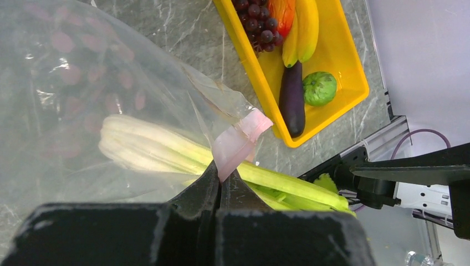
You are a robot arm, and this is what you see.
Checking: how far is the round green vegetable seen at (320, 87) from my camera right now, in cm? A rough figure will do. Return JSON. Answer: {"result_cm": 47}
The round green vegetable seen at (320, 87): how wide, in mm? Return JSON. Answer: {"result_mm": 65}
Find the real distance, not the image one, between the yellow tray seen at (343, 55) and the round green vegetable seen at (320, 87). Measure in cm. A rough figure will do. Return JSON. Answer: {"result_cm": 12}
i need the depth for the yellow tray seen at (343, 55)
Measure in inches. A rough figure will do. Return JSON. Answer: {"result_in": 21}
